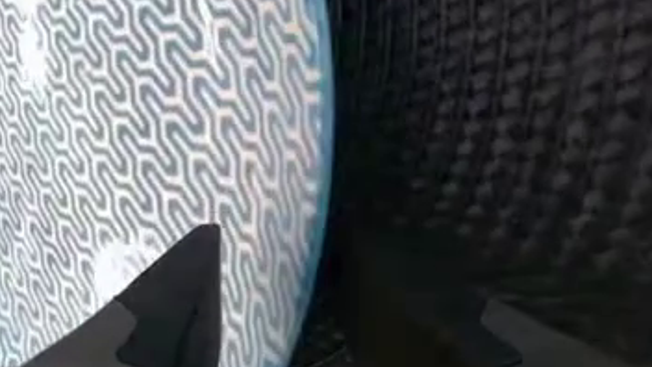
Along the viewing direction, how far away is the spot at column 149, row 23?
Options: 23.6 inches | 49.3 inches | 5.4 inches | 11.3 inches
5.4 inches

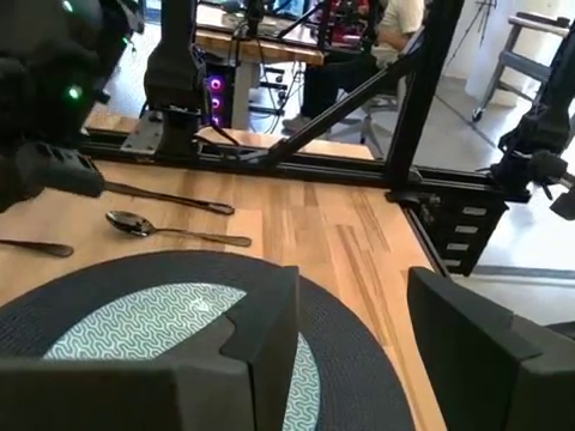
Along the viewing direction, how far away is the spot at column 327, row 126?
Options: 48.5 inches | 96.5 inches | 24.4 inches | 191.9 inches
24.4 inches

